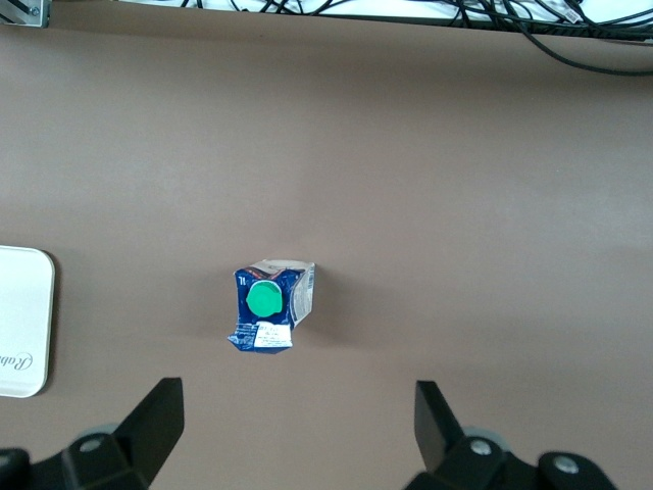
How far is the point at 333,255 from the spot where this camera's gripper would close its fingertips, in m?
0.402

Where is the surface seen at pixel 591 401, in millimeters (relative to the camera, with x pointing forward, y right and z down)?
(553, 371, 219)

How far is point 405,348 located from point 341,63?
1.359ft

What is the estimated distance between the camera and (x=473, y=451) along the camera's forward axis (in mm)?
102

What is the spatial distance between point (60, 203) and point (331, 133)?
0.411 m

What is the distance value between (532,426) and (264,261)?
0.445 m

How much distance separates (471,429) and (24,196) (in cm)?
73.6

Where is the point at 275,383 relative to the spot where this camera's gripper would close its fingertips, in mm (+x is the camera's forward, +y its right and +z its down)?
(407, -66, 138)

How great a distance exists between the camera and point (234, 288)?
570 millimetres

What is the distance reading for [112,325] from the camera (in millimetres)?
578

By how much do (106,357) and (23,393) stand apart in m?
0.129

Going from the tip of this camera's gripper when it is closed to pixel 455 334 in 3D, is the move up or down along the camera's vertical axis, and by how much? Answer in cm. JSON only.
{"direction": "down", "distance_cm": 6.5}

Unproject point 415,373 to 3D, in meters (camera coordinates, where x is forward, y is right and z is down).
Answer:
(0.562, 0.124, 0.181)

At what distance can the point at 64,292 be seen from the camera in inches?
22.83

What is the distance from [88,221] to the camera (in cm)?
57.6

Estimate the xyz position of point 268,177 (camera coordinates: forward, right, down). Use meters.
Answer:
(0.564, -0.086, -0.099)

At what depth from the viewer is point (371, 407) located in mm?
566

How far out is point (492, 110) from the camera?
0.549m

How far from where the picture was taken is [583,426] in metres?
0.554

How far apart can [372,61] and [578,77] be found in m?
0.286

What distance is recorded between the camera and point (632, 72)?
0.540 metres

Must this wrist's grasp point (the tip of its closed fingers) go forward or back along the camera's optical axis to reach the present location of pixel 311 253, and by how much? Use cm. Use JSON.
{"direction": "forward", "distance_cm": 40.1}
